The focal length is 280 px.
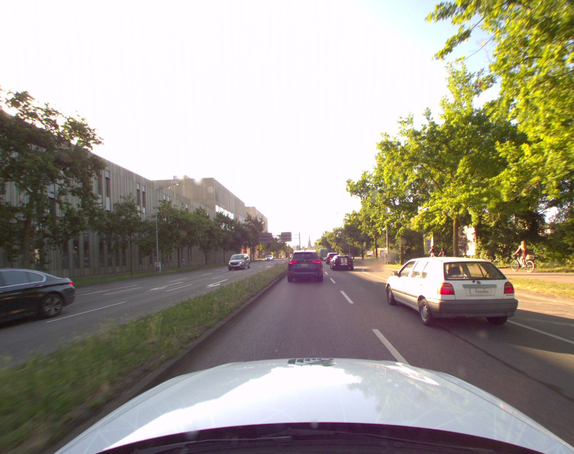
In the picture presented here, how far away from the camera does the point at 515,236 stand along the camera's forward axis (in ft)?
61.9

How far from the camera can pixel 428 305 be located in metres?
5.35

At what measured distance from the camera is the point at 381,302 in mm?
8284

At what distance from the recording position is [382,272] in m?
20.3

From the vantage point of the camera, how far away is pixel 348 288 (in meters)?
11.9

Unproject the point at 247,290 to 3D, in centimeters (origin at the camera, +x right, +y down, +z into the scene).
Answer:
(-143, 231, 1025)

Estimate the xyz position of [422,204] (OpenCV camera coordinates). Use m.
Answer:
(10.43, -1.68, 21.17)

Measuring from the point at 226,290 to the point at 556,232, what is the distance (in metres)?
18.6

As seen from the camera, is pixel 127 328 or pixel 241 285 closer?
pixel 127 328

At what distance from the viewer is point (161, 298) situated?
10.6 meters

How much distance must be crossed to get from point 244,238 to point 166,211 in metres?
31.0

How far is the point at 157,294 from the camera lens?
40.8 ft

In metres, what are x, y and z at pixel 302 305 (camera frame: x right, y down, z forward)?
(0.47, 2.33, 8.32)

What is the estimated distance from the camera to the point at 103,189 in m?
35.4

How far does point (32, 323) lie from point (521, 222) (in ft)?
95.3

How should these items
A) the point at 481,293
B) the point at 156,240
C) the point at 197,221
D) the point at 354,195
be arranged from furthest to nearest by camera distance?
1. the point at 197,221
2. the point at 156,240
3. the point at 354,195
4. the point at 481,293

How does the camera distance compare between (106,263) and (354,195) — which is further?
(106,263)

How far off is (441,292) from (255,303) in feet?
18.0

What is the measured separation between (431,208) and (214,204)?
210 ft

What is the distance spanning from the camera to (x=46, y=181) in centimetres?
1575

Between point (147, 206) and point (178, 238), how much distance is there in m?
10.1

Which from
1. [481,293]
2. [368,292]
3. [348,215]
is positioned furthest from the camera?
[348,215]

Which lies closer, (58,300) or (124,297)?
(58,300)
